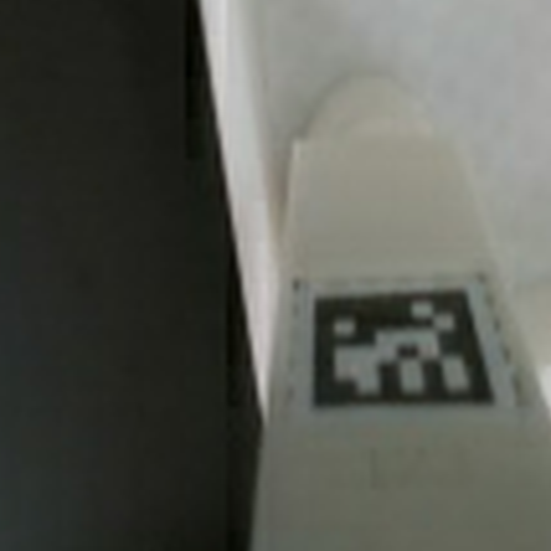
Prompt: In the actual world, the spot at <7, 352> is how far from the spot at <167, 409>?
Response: 3.5 cm

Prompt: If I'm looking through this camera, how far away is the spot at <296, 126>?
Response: 17.4 cm

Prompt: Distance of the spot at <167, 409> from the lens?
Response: 18.9 cm

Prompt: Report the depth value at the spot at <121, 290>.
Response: 18.5 cm

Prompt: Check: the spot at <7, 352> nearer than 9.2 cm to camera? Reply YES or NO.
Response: NO

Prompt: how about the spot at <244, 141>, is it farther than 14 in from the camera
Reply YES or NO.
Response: NO

